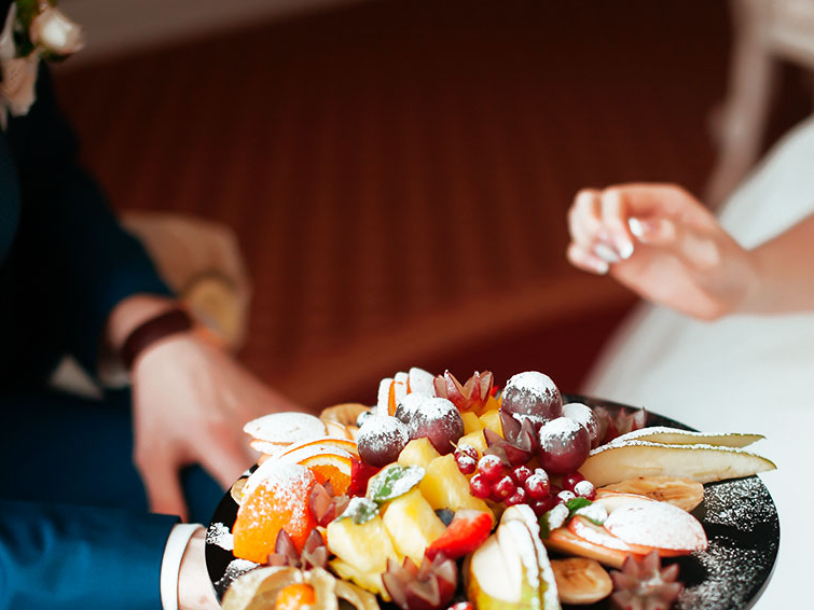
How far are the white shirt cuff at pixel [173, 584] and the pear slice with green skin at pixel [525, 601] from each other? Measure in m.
0.27
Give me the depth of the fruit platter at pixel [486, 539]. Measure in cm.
88
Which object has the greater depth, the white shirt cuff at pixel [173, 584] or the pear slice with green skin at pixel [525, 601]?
white shirt cuff
